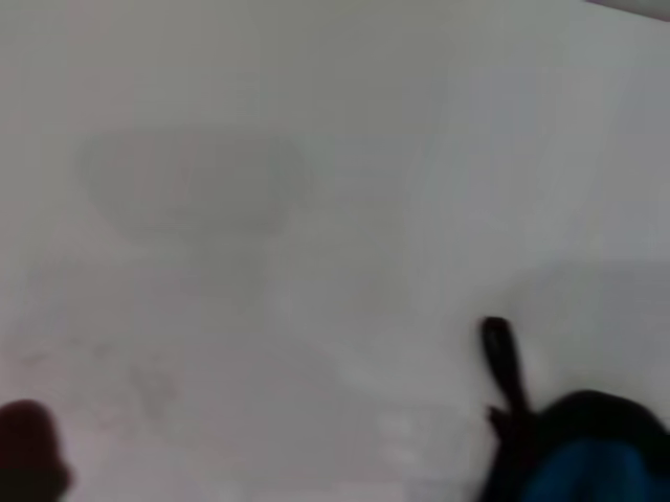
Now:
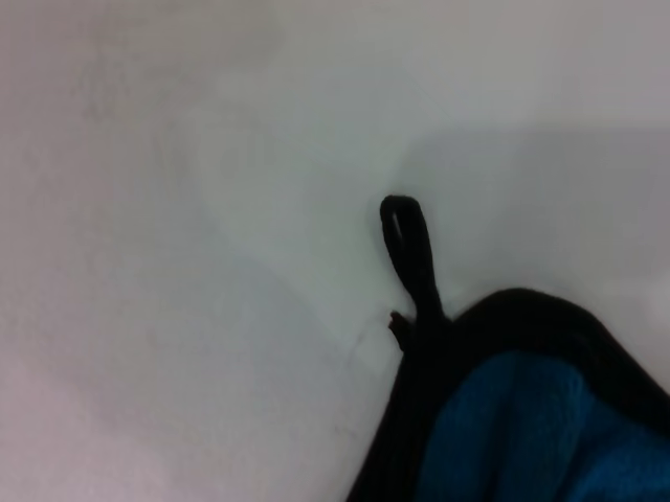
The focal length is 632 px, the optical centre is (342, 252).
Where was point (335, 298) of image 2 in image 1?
[424, 404]
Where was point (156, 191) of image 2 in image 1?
[285, 329]
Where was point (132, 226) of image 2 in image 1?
[269, 356]
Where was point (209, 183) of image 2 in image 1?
[323, 320]
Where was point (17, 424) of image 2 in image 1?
out of view
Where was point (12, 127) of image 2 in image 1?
[184, 290]
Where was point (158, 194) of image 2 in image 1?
[287, 331]
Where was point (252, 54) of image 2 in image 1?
[349, 223]
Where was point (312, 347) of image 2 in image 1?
[409, 445]
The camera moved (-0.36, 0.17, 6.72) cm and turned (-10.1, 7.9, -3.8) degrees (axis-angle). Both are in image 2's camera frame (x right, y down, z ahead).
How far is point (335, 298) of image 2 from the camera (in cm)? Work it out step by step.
Same point in image 1: (424, 404)
Lens distortion: small
With the camera's turn undone = (424, 404) rotated by (10.1, -7.9, 3.8) degrees = (329, 291)
Shift in y = 291 − 298 = -7 px, too small to triangulate
Estimated depth ≈ 20.2 cm
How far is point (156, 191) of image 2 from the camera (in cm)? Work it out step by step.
Same point in image 1: (285, 329)
Lens distortion: small
With the camera's turn undone = (285, 329) rotated by (10.1, -7.9, 3.8) degrees = (194, 211)
Shift in x = 194 − 156 = 38 px
Pixels from centre = 194 − 342 = -148 px
Depth = (focal length × move right − pixels from centre × move ahead) / shift = (632 × (-0.36) − (-148) × 6.72) / 38 = (-227.52 − (-994.56)) / 38 = 767.04 / 38 = 20.2 cm
